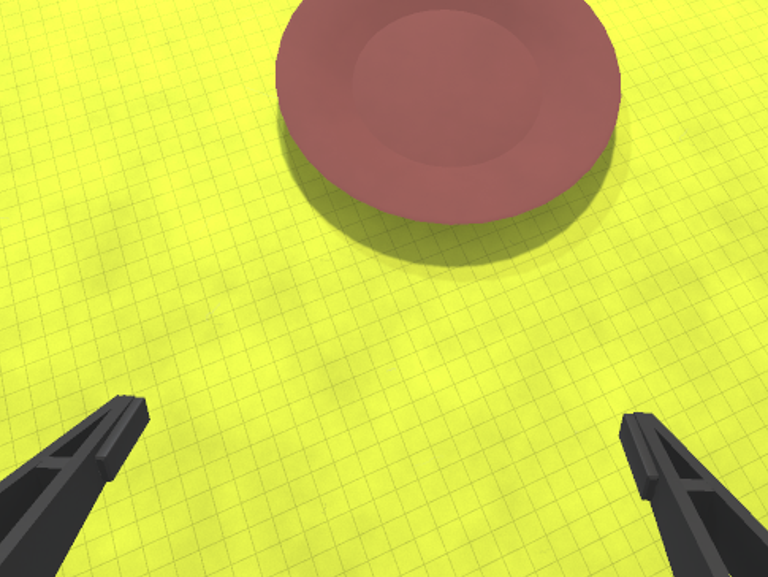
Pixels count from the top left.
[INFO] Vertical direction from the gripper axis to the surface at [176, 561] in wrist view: down
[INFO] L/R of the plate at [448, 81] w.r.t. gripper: right
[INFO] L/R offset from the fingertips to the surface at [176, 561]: left 123 mm
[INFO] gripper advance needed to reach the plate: 332 mm
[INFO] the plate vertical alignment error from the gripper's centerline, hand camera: up 7 mm
